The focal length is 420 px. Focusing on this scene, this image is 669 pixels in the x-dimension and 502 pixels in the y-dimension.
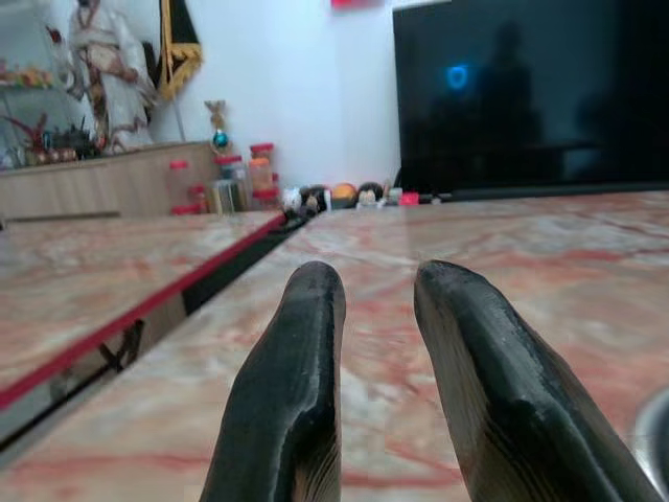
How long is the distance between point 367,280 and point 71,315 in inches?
15.35

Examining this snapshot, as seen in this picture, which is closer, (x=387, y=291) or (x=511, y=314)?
(x=511, y=314)

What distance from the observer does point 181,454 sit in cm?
28.4

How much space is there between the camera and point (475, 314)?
2.84 inches

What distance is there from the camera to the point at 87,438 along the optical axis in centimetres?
31.2

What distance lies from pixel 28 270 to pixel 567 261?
3.083ft

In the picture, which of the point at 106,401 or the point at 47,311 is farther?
the point at 47,311

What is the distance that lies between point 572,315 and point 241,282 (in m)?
0.404

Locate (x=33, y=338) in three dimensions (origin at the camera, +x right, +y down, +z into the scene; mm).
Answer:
(-352, 107, 500)

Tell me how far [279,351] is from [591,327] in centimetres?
38.9

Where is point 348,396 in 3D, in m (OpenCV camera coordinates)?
(0.012, 0.113, 0.320)

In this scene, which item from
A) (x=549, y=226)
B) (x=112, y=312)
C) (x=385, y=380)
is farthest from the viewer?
(x=549, y=226)

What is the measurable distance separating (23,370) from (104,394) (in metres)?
0.131

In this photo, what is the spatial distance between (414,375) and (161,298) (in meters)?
0.417

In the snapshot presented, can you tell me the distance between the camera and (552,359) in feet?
0.209

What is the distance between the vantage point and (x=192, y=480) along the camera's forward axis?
0.260 metres

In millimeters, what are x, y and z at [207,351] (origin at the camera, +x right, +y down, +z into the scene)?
(-122, 102, 416)

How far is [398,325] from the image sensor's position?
417 millimetres

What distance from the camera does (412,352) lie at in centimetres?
36.6

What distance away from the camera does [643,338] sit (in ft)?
1.129

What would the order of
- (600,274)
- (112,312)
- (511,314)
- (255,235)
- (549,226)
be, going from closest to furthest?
1. (511,314)
2. (600,274)
3. (112,312)
4. (549,226)
5. (255,235)

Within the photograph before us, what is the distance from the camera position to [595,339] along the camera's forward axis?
1.152ft

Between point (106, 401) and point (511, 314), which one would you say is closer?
point (511, 314)
